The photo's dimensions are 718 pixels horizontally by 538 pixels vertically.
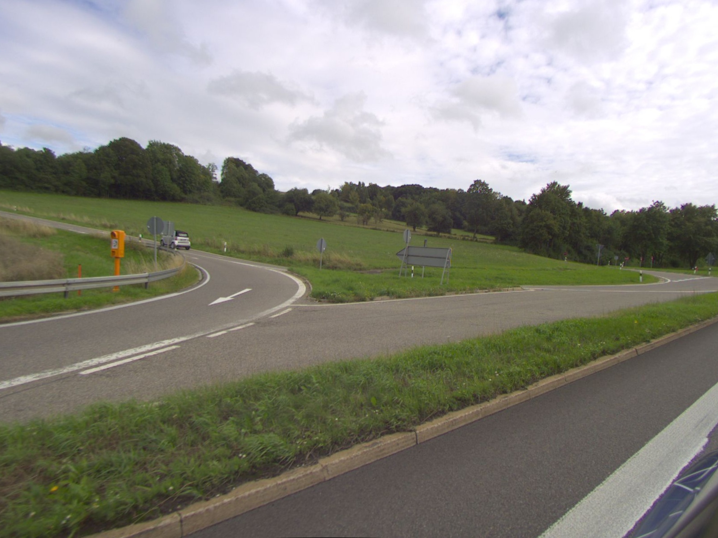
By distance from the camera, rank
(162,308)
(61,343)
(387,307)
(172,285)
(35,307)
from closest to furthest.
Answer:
(61,343) < (35,307) < (162,308) < (387,307) < (172,285)

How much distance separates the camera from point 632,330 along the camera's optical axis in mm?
8593

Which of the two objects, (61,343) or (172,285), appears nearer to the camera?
(61,343)

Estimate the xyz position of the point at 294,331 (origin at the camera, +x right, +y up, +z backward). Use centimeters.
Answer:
(-132, -121, -893)

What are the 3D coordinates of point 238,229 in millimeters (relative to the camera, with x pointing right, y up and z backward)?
(-20699, 6546, -75226)

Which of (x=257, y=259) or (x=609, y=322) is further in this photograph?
(x=257, y=259)

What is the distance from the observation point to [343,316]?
37.5ft

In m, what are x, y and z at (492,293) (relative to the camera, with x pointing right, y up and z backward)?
(5.84, -1.06, -20.06)

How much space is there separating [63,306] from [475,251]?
57658mm

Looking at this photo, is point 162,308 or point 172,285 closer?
point 162,308

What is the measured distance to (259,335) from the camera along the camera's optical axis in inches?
331

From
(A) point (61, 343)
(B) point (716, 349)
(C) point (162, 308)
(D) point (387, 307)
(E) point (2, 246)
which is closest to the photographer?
(A) point (61, 343)

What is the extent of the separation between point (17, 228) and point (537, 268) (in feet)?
165

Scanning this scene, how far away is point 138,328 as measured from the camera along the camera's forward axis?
8767 millimetres

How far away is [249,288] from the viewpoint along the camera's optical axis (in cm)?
1767

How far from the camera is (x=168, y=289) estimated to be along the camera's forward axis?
52.7 feet

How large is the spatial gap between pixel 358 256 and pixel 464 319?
97.4 feet

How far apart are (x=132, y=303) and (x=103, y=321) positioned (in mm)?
3316

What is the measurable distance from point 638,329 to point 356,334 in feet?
17.4

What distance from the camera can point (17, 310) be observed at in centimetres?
980

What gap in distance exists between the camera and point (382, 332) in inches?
357

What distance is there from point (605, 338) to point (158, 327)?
330 inches

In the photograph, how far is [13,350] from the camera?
6523mm
